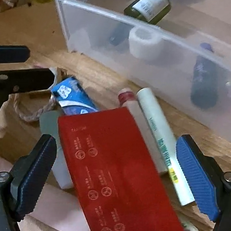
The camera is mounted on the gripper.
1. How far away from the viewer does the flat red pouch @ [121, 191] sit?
It's roughly 112 mm from the lens.
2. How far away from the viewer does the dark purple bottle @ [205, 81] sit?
It's roughly 127 mm from the lens.
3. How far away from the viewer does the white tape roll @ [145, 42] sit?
It's roughly 140 mm from the lens.
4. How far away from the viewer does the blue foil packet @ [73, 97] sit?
It's roughly 172 mm from the lens.
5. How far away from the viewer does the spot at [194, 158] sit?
It's roughly 91 mm from the lens.
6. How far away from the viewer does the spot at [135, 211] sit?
It's roughly 107 mm from the lens.
